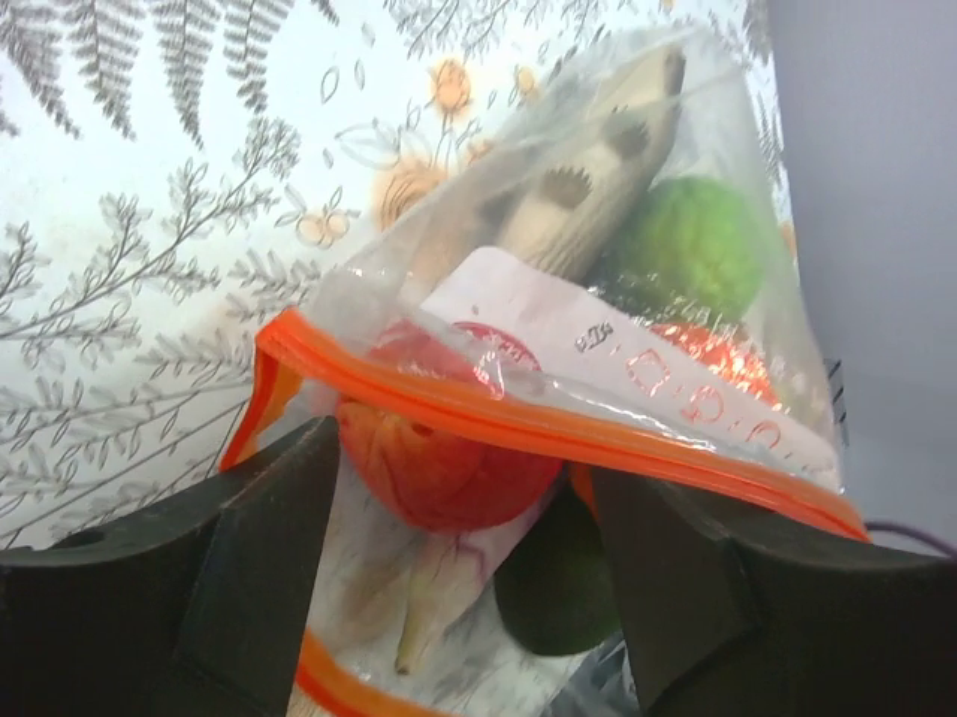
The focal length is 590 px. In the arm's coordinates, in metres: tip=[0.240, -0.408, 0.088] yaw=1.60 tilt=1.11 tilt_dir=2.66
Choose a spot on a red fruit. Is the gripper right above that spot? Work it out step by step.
Red fruit: at (441, 463)
Going straight down, the gripper lands at: (461, 434)
Error right in the picture ≈ -0.008 m
Error up in the picture ≈ -0.007 m
Picture right, in the arm's axes = (cos(yaw), sin(yaw)) = (cos(1.60), sin(1.60)) = (-0.029, 1.000)
Picture up, in the arm's axes = (-sin(yaw), cos(yaw)) = (-1.000, -0.029)
Move = error right × picture right + error up × picture up = -0.008 × (-0.029, 1.000) + (-0.007) × (-1.000, -0.029) = (0.007, -0.008) m
Target = tip + move = (0.240, -0.408) + (0.007, -0.008) = (0.247, -0.416) m
Distance to move = √(0.007² + (-0.008)²) = 0.011 m
Lined up (within 0.02 m)? 0.011 < 0.02, so yes
